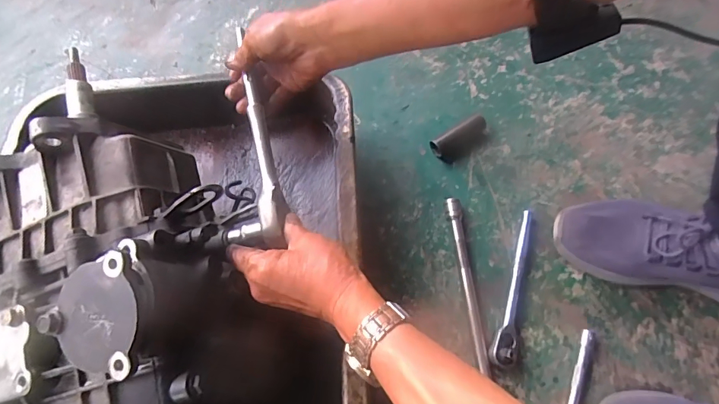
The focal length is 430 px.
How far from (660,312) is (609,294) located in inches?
2.22

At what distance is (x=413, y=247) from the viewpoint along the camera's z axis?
560 millimetres

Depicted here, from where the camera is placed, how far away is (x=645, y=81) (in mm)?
639

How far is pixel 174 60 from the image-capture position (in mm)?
712

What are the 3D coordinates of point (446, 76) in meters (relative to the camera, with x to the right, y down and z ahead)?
(0.134, -0.194, 0.668)

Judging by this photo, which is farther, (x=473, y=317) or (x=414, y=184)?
(x=414, y=184)

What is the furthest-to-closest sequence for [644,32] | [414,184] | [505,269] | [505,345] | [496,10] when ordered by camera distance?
[644,32] > [414,184] > [505,269] > [505,345] > [496,10]

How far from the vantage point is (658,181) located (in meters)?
0.569

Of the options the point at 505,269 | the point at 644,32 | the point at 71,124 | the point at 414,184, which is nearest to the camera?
the point at 71,124

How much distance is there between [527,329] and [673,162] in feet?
1.024

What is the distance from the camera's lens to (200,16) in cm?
74.7

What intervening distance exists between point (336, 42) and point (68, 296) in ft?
0.965

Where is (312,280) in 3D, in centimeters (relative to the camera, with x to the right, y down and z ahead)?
(-3.7, 6.2, 34.2)

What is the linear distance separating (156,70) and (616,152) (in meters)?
0.707

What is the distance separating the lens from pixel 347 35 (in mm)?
383

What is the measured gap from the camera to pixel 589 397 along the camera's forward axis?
0.477 m

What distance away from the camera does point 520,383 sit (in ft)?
1.608

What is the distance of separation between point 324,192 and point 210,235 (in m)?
0.187

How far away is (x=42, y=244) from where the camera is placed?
39.3 cm

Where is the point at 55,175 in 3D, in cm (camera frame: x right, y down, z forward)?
(-28.7, -2.5, 40.9)

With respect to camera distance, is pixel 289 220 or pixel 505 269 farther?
pixel 505 269

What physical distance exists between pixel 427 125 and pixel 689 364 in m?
0.427

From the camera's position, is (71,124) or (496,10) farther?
(71,124)
